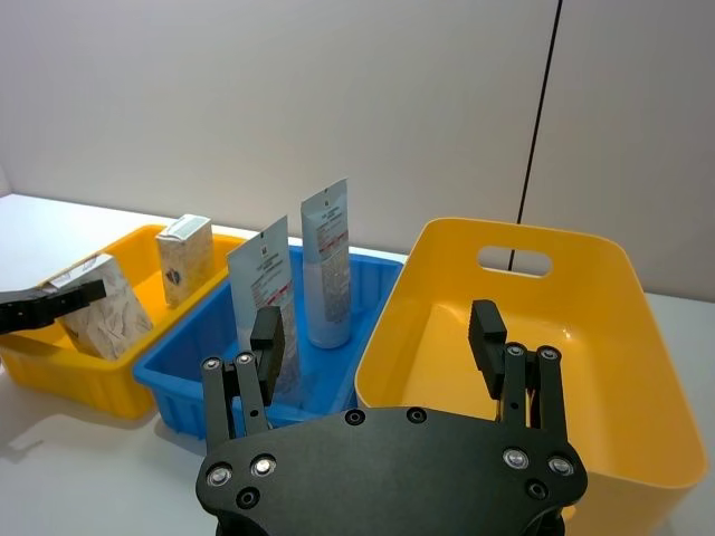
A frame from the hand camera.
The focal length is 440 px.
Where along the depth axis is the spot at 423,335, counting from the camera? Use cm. ~45.6 cm
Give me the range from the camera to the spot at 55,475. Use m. ~0.339 m
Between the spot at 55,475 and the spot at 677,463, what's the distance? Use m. ~0.426 m
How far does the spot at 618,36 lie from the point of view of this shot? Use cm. ~42.7 cm
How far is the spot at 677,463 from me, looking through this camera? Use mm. ~234 mm
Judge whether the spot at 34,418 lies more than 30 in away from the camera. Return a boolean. false
